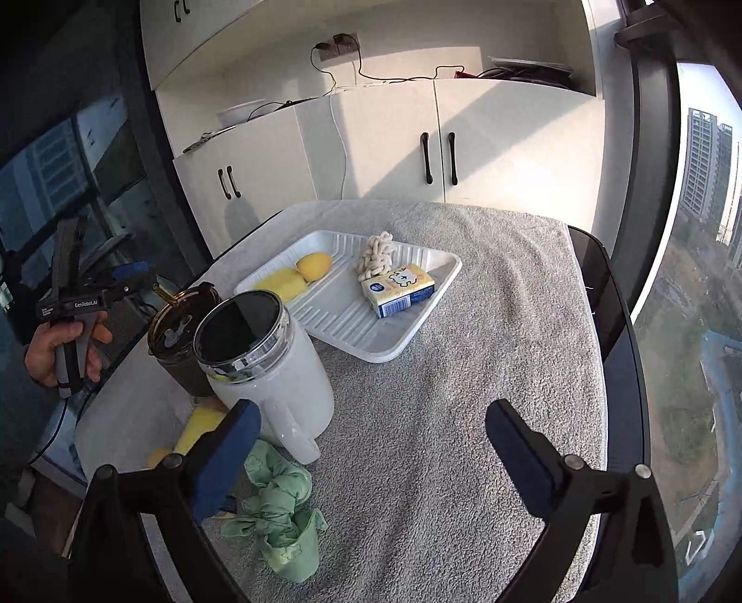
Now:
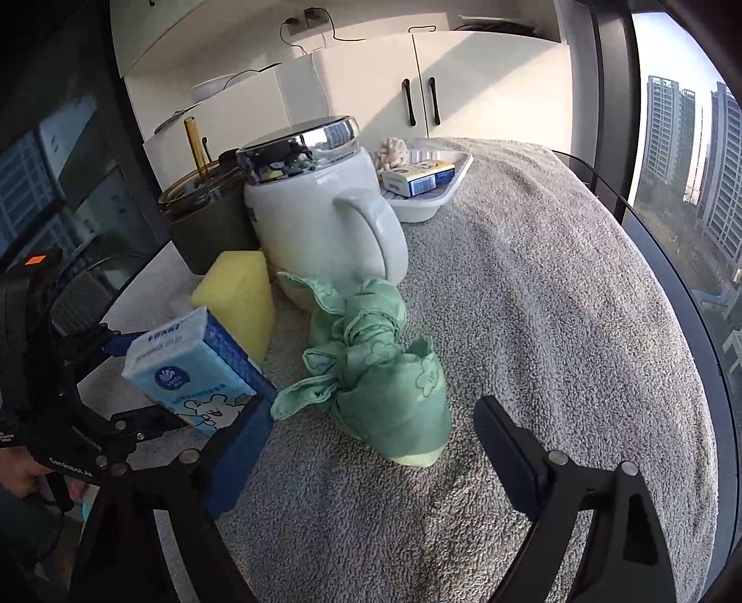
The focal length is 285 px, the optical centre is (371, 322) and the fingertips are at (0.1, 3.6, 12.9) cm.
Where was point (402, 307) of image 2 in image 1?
[303, 490]
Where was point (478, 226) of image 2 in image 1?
[430, 373]
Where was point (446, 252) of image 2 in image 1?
[386, 405]
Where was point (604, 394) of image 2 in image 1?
[458, 571]
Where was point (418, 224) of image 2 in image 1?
[374, 364]
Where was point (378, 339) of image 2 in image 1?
[274, 520]
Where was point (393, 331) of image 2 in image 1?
[287, 514]
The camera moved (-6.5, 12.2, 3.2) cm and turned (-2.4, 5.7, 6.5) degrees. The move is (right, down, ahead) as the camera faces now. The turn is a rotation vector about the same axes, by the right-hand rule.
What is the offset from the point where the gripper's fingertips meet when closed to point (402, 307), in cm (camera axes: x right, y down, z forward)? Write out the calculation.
Same point in image 1: (303, 490)
Lens distortion: too large to triangulate
Estimated depth ≈ 13.7 cm
Right of the camera = (x − centre x) × depth ÷ focal length = (402 − 371) × 13.7 ÷ 285 = 1.5 cm
Down from the camera = (y − centre y) × depth ÷ focal length = (307 − 322) × 13.7 ÷ 285 = -0.7 cm
From the fingertips = (right, down, depth) − fingertips = (1.5, -0.7, 13.7) − (0.1, 3.6, 12.9) = (1.4, -4.3, 0.8) cm
Between the fingers? no
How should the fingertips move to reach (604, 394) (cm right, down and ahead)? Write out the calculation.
Same point in image 1: (458, 571)
Lens distortion: too large to triangulate
Estimated depth ≈ 11.6 cm
Right of the camera ≈ 13.0 cm
Down from the camera ≈ 4.0 cm
From the fingertips = (right, down, depth) − fingertips = (13.0, 4.0, 11.6) − (0.1, 3.6, 12.9) = (12.9, 0.4, -1.3) cm
Between the fingers? no
